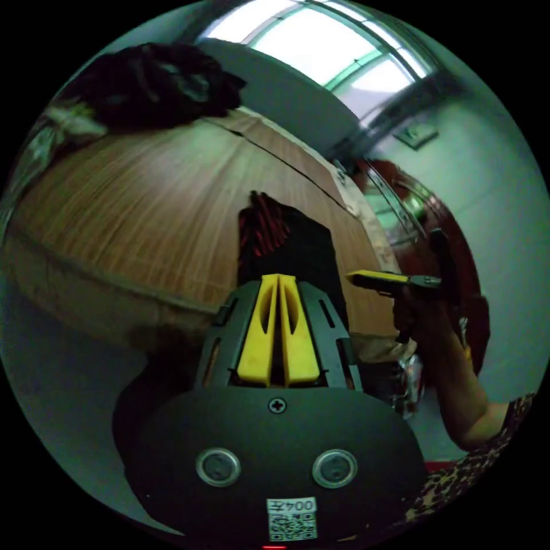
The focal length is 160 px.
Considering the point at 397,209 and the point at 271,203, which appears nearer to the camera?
the point at 271,203

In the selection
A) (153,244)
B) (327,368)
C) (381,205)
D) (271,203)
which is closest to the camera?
(327,368)

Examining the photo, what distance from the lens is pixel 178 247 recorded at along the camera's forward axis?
25.9 cm

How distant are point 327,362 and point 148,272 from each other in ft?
0.90

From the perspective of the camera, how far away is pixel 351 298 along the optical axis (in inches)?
20.98

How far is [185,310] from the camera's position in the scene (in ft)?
0.76

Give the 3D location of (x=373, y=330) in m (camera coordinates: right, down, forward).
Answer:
(0.375, 0.196, 0.535)

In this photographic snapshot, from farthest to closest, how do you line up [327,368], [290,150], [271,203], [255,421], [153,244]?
[290,150], [271,203], [153,244], [327,368], [255,421]

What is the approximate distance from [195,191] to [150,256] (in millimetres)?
210

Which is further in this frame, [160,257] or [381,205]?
[381,205]

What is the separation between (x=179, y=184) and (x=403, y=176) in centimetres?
235.1

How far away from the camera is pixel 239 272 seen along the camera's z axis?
12.16 inches

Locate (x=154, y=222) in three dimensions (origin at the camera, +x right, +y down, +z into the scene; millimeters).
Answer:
(-233, -109, 244)

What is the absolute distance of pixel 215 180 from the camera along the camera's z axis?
1.269 feet

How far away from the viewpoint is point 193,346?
0.853 ft

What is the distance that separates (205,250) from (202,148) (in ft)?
1.43

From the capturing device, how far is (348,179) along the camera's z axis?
158.9cm

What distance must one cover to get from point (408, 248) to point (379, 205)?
2.025 feet

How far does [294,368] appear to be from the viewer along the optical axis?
64 millimetres

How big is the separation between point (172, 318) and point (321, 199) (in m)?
0.88

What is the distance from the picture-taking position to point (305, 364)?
0.214 ft

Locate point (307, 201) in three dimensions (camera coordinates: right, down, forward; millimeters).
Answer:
(142, -357, 678)

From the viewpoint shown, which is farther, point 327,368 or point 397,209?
point 397,209
